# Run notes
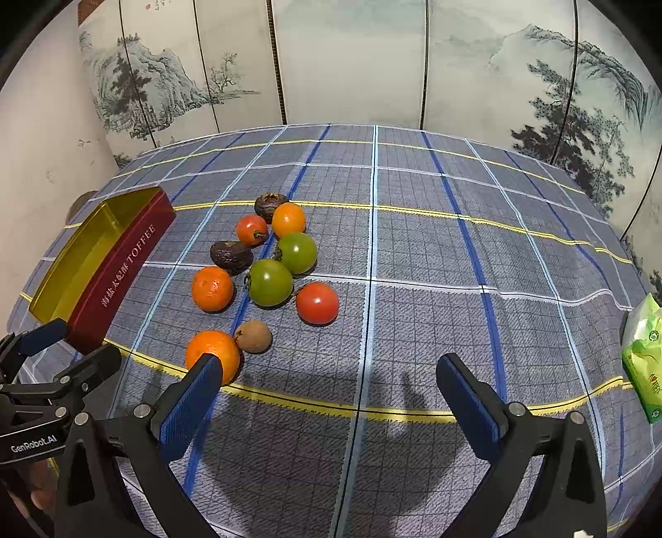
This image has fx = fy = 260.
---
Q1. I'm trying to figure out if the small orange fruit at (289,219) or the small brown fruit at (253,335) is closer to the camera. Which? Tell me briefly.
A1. Pretty sure it's the small brown fruit.

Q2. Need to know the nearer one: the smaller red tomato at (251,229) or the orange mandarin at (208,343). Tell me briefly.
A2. The orange mandarin is closer.

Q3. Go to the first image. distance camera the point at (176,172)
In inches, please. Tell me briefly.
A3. That's 16.5in.

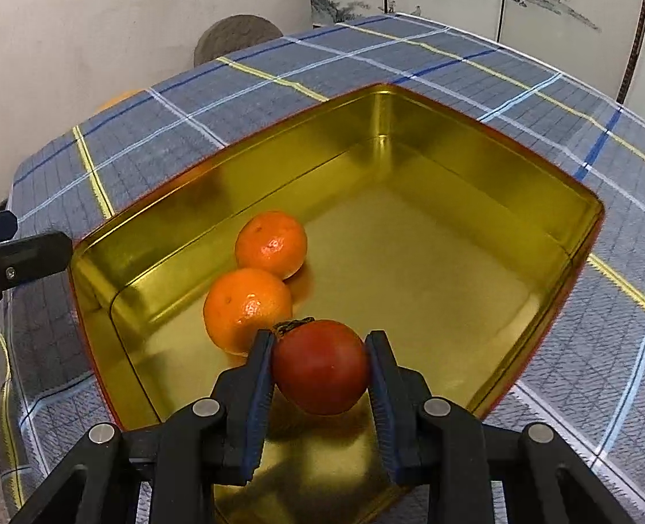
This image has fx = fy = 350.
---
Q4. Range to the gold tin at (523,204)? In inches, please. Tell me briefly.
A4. That's 7.7in.

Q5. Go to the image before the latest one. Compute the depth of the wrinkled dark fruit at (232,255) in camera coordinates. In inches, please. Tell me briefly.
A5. Close to 8.3in.

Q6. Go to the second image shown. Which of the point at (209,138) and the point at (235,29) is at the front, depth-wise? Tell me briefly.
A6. The point at (209,138), by the look of it.

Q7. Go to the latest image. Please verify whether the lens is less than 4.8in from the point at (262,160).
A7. No.

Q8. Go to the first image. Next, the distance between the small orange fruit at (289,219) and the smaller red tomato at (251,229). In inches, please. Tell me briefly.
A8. ~1.5in

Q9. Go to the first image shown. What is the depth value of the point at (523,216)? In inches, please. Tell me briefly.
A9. Roughly 10.6in from the viewpoint.

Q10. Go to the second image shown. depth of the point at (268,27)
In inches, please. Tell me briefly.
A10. I'd estimate 53.0in.

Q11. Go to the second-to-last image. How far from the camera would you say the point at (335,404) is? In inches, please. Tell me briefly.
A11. 6.1in.

